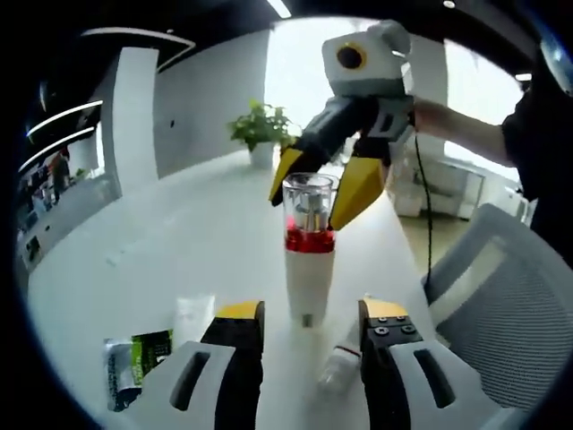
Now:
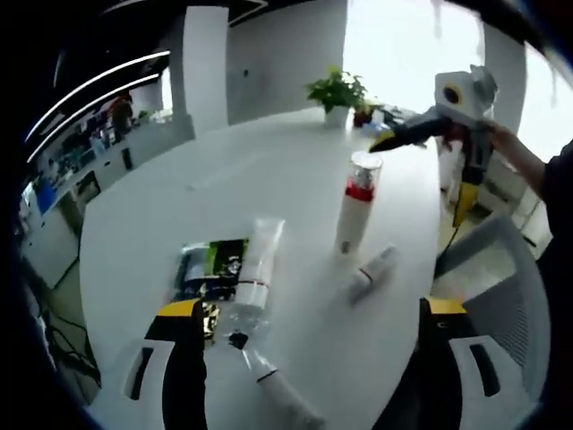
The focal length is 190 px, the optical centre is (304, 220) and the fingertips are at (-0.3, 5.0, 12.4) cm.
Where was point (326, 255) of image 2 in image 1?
[282, 334]
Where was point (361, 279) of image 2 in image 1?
[346, 361]
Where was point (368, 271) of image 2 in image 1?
[351, 346]
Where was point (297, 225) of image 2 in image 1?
[233, 298]
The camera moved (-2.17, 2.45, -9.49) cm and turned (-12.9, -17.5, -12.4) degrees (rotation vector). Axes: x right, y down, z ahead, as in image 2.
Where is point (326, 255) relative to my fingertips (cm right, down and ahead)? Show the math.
In image 1: (282, 334)
Lens distortion: too large to triangulate
Estimated depth ≈ 30.4 cm
Right of the camera = (x - centre x) * depth / focal length = (326 - 304) * 30.4 / 190 = 3.5 cm
Down from the camera = (y - centre y) * depth / focal length = (255 - 220) * 30.4 / 190 = 5.6 cm
Offset = (right, down, depth) - fingertips = (3.5, 5.6, 30.4) - (-0.3, 5.0, 12.4) = (3.8, 0.6, 18.0) cm
Would closing now pinch that exact spot? no
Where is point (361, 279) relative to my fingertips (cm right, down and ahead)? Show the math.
In image 1: (346, 361)
Lens distortion: too large to triangulate
Estimated depth ≈ 24.1 cm
Right of the camera ≈ 7.7 cm
Down from the camera ≈ 8.0 cm
Offset = (right, down, depth) - fingertips = (7.7, 8.0, 24.1) - (-0.3, 5.0, 12.4) = (8.0, 3.0, 11.7) cm
Would closing now pinch that exact spot? no
